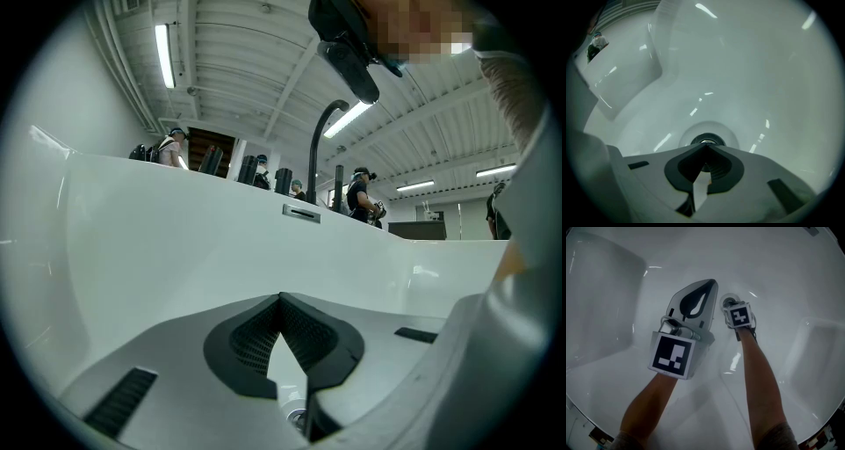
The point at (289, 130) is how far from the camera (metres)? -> 2.62
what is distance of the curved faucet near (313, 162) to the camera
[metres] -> 0.40
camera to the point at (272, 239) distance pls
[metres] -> 0.29
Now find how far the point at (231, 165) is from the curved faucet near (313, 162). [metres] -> 3.05
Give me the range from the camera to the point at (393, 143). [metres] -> 2.11
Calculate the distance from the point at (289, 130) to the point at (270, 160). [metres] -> 0.81
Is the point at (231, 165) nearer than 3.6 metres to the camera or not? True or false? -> True.
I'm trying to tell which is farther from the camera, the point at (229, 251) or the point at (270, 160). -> point at (270, 160)
